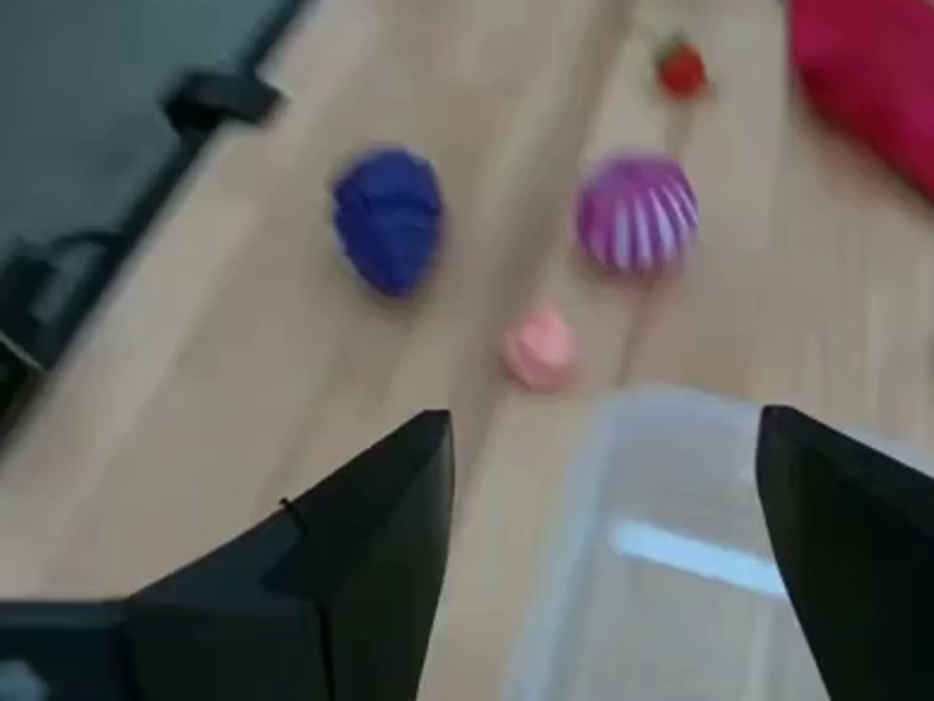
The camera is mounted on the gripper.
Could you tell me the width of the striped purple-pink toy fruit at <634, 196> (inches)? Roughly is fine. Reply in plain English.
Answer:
To fit around the striped purple-pink toy fruit at <634, 196>, the fingers should spread 2 inches.
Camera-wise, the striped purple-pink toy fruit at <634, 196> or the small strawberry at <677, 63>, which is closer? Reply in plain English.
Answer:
Of the striped purple-pink toy fruit at <634, 196> and the small strawberry at <677, 63>, the camera is closer to the striped purple-pink toy fruit.
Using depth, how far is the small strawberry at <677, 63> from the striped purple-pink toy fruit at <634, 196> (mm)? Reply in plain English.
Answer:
The small strawberry at <677, 63> and the striped purple-pink toy fruit at <634, 196> are 121 millimeters apart.
